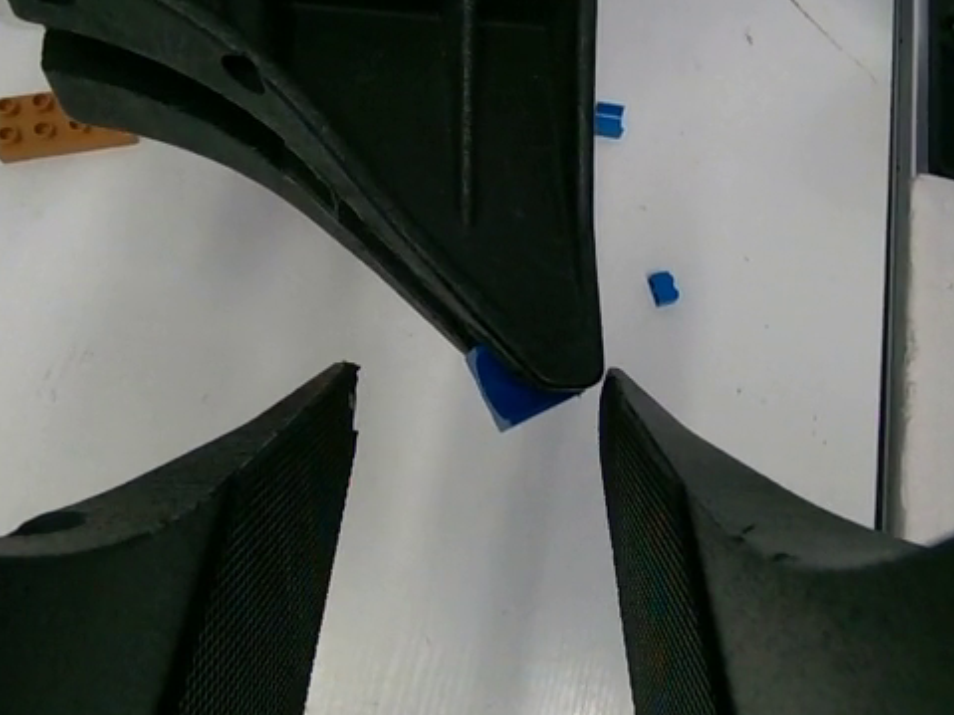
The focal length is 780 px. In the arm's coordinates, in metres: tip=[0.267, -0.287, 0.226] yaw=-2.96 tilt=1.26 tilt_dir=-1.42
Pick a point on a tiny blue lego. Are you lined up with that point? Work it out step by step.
Tiny blue lego: at (664, 291)
Where the gripper would land if lowered straight down: (474, 380)
Gap right in the image ≈ 0.107 m
Gap up in the image ≈ 0.105 m
Image right, in the arm's axes = (cos(yaw), sin(yaw)) = (cos(-2.96), sin(-2.96)) = (-0.984, -0.181)
Image up, in the arm's axes = (-sin(yaw), cos(yaw)) = (0.181, -0.984)
Move = gap right * image right + gap up * image up = 0.107 * (-0.984, -0.181) + 0.105 * (0.181, -0.984) = (-0.086, -0.123) m
New position = tip + move = (0.267, -0.287) + (-0.086, -0.123) = (0.181, -0.410) m
Distance to move = sqrt((-0.086)^2 + (-0.123)^2) = 0.150 m
Lined up (within 0.02 m)? 0.150 >= 0.02, so no
